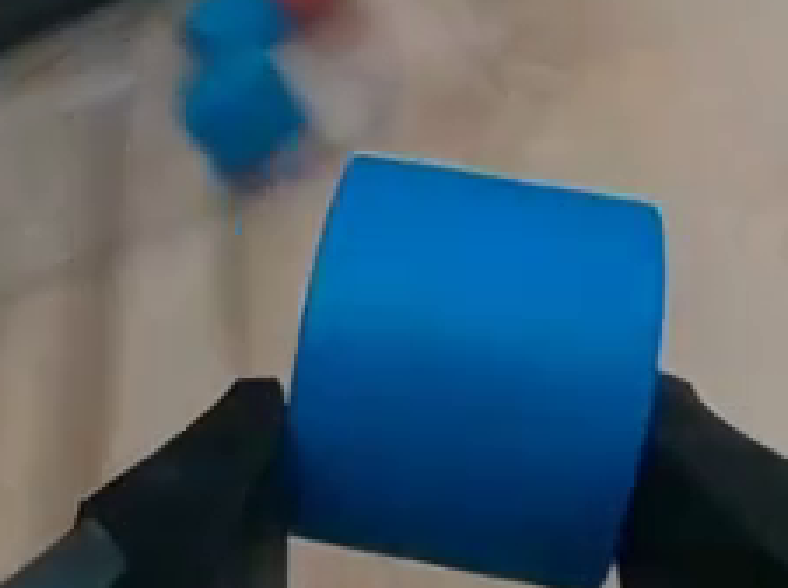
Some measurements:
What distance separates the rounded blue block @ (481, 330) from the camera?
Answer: Roughly 0.095 m from the viewpoint.
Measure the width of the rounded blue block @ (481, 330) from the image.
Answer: About 0.029 m, judging by the image.
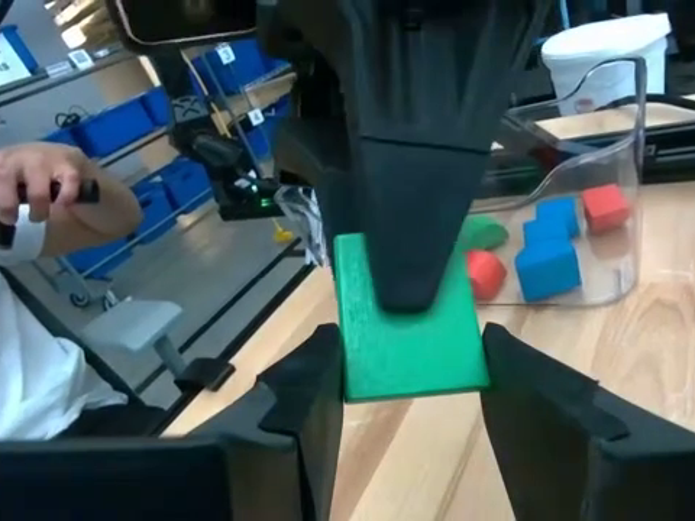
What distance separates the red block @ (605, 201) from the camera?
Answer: Roughly 0.335 m from the viewpoint.
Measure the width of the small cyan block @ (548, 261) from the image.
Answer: About 0.038 m, judging by the image.
